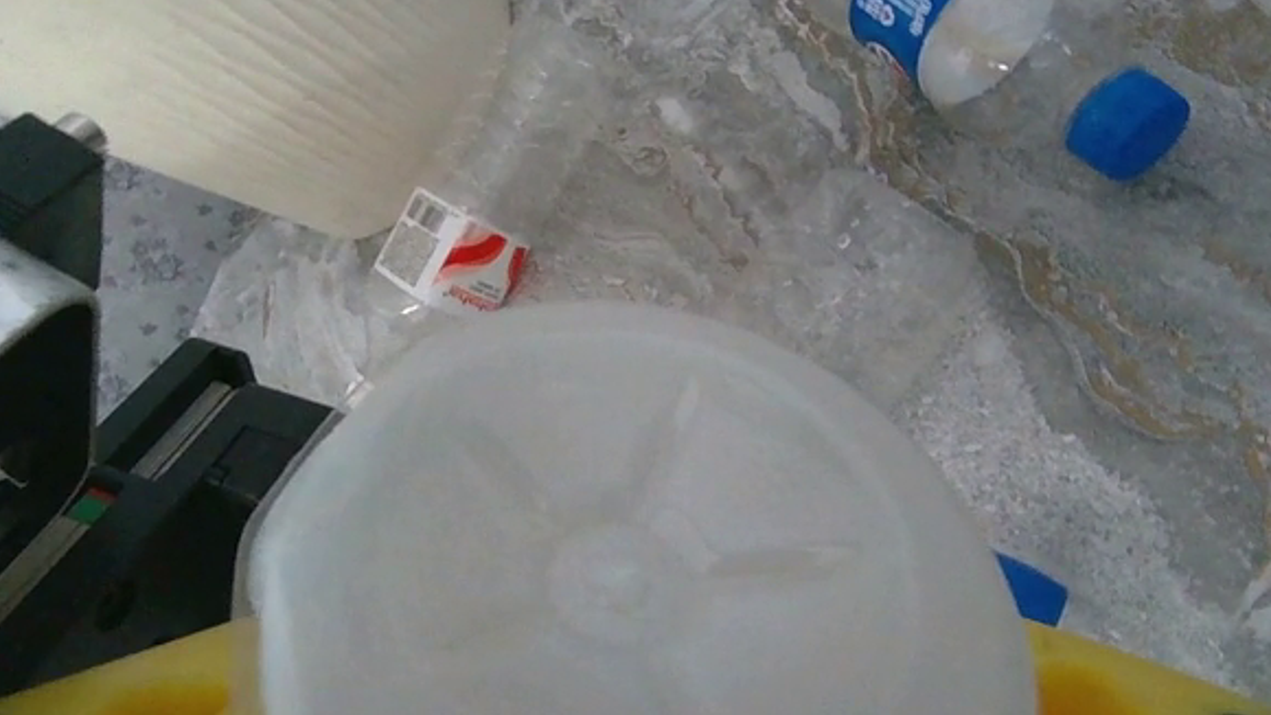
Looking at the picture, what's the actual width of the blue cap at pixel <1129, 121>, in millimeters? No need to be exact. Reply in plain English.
30 millimetres
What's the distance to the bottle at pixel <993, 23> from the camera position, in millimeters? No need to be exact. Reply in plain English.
About 278 millimetres from the camera.
